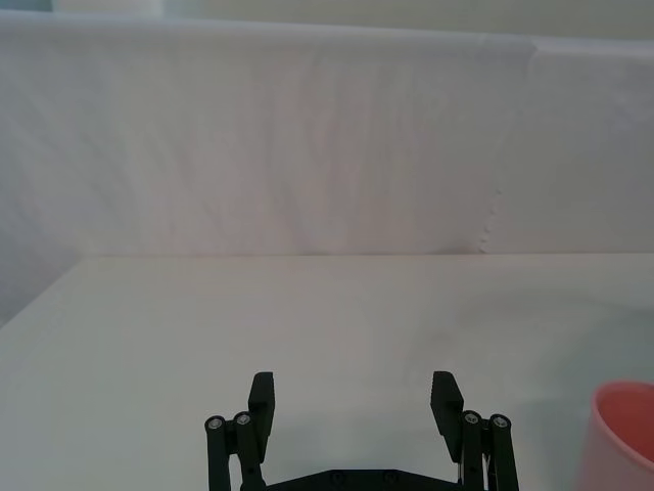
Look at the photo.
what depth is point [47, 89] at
0.473 metres from the camera.
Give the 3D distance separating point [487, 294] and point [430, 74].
~0.286 metres
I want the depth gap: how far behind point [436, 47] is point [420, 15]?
Just about 0.094 metres.
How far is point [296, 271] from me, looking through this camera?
I'd say 0.560 metres.
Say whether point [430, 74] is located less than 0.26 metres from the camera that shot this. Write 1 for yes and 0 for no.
0
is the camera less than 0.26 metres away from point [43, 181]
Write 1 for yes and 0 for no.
0
